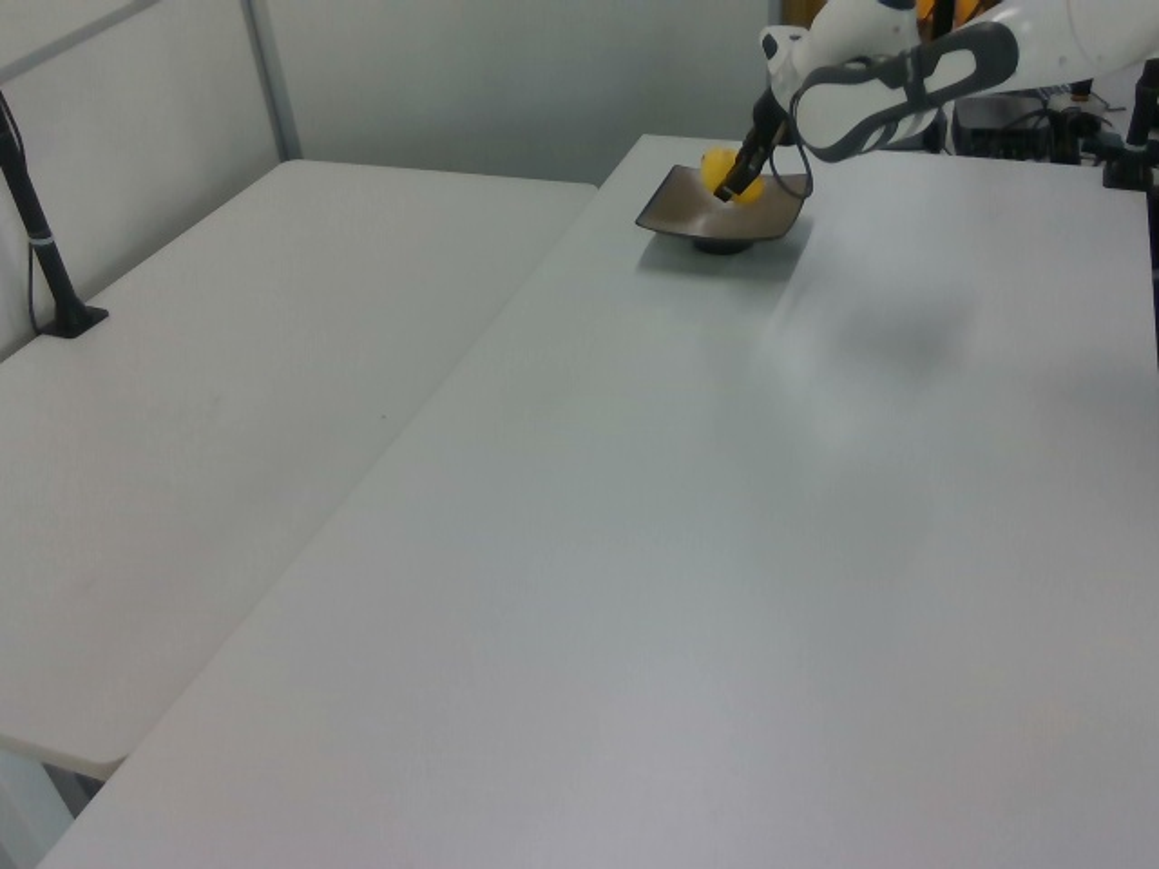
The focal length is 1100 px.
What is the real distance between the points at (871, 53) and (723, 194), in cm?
29.6
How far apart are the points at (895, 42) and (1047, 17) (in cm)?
21.0
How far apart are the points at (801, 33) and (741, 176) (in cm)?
18.5
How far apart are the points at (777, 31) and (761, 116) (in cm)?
10.1
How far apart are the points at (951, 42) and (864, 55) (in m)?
0.176
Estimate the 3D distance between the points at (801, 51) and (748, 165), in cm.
15.5
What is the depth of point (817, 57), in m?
1.276
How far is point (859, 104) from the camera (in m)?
1.163
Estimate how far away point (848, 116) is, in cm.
117.5
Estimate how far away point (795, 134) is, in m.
1.379
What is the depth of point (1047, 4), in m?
1.034
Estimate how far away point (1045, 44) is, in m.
1.042
